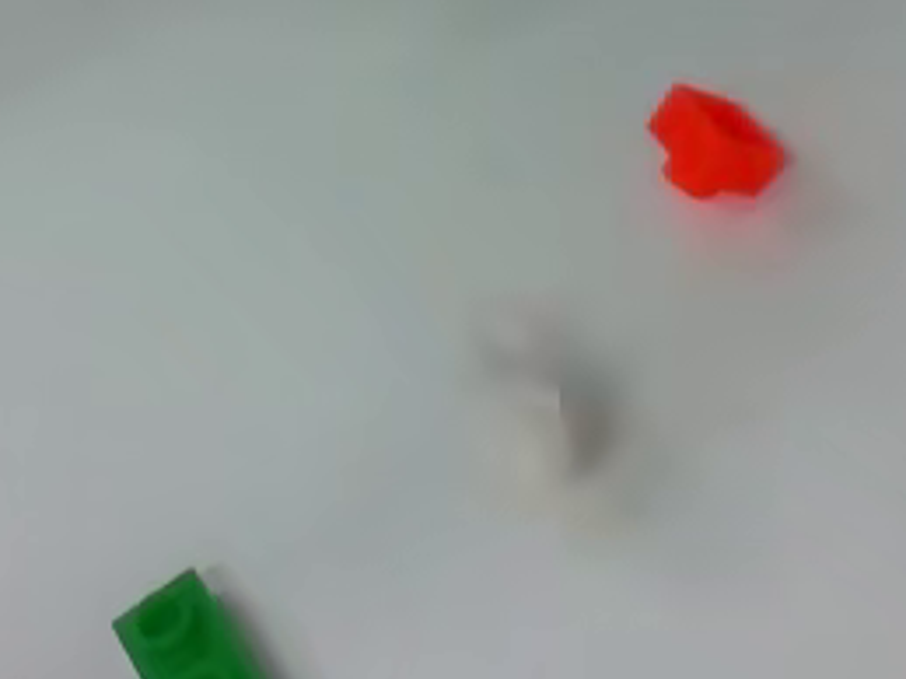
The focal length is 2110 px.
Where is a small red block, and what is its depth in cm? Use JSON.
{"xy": [711, 141], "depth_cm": 34.4}
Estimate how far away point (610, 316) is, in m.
0.35
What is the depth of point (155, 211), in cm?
39.8
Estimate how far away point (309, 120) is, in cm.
39.8
